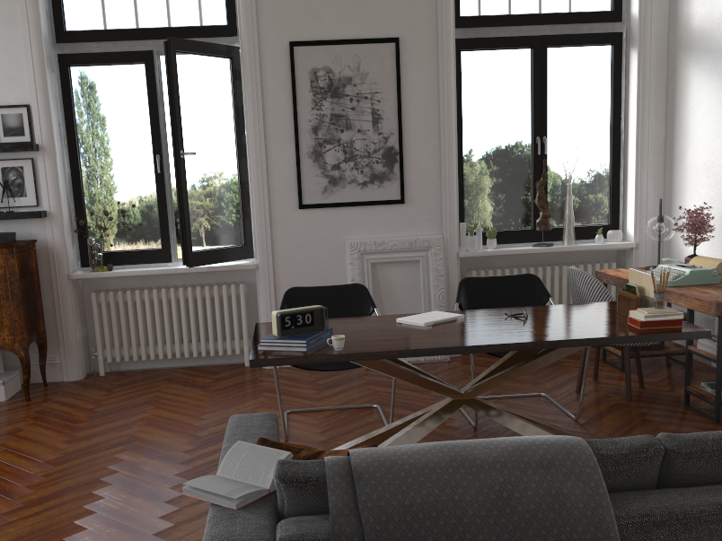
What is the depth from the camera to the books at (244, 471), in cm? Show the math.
Edge pixels: (183, 492), (291, 453)
Actual size parallel to the image plane ≈ 34.8 cm
Size in the image = √((291 − 183)² + (492 − 453)²) = 115 px
Focal length ≈ 800 px
Distance from the camera = focal length × actual size / size in the image = 800 × 34.8 / 115 = 242.1 cm
